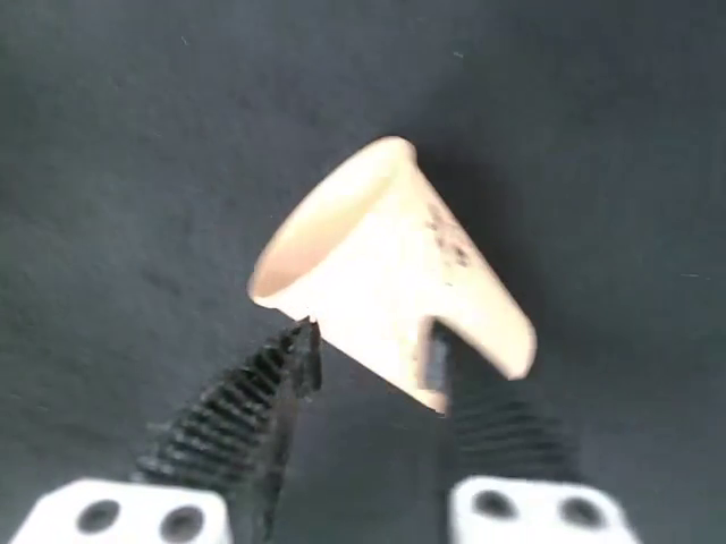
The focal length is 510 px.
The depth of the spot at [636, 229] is 22.0 centimetres.
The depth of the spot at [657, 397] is 24.7 centimetres.
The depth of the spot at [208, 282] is 22.4 centimetres.
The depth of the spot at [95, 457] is 25.3 centimetres.
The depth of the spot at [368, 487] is 26.3 centimetres.
